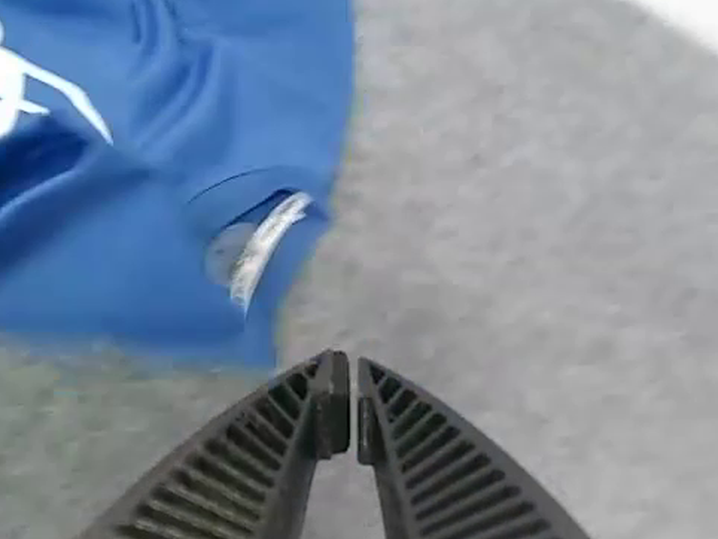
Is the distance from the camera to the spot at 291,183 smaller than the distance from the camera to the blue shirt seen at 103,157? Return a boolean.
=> False
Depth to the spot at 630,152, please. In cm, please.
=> 45.7
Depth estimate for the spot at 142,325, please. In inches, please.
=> 11.3
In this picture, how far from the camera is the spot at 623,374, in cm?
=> 39.5
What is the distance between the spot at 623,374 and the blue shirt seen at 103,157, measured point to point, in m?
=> 0.306
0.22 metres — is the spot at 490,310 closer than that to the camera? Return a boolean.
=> False
